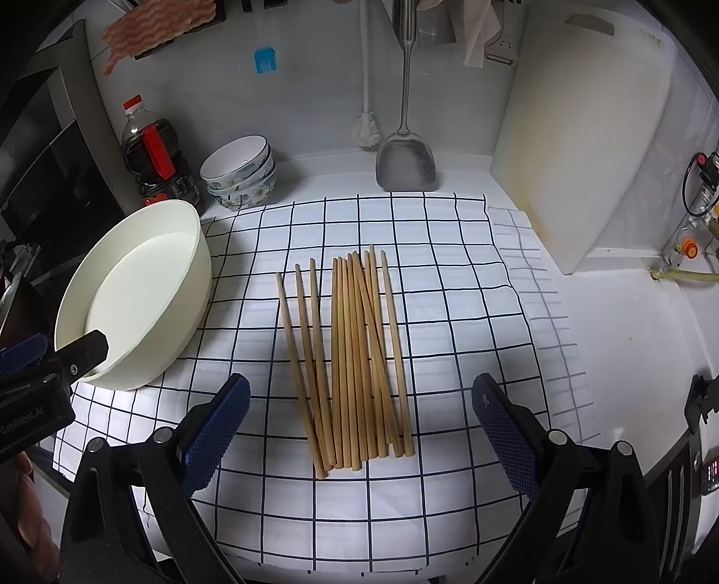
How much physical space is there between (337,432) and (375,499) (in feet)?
0.235

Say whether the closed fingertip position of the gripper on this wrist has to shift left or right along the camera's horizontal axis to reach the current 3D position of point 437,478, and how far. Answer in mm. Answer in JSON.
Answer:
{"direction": "right", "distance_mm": 66}

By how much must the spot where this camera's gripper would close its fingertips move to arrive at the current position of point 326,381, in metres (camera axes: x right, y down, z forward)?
(-0.034, 0.036, 0.129)

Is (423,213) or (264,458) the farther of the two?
(423,213)

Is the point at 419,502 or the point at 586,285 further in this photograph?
the point at 586,285

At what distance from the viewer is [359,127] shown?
39.0cm

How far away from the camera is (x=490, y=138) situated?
413 millimetres

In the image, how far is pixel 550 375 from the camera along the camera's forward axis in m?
0.247

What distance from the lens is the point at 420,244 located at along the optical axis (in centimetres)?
35.5

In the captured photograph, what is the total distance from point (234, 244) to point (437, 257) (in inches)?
11.08

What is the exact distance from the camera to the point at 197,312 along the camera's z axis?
27.6 cm

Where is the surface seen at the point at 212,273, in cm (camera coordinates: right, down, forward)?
(-20.5, -4.5, 34.1)

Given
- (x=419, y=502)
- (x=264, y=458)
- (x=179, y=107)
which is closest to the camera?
(x=419, y=502)

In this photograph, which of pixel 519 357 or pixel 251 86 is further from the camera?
pixel 251 86

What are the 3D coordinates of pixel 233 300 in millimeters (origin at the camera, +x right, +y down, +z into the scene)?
(-157, -7, 315)

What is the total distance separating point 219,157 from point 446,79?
394 mm

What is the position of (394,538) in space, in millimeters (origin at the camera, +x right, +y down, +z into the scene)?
(28, 196, 172)

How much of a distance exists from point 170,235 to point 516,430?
48.5cm

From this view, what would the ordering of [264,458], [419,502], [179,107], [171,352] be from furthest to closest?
[179,107]
[171,352]
[264,458]
[419,502]

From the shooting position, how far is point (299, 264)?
34.3cm

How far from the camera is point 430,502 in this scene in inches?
7.47

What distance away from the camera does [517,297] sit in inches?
11.69

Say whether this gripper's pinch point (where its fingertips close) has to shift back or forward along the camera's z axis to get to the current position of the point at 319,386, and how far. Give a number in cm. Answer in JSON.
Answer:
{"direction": "forward", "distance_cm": 12.4}

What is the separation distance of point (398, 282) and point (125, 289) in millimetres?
400

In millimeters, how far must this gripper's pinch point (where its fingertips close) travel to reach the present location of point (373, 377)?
134

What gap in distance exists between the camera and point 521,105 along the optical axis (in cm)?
30.6

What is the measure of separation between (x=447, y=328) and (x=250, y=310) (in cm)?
22.5
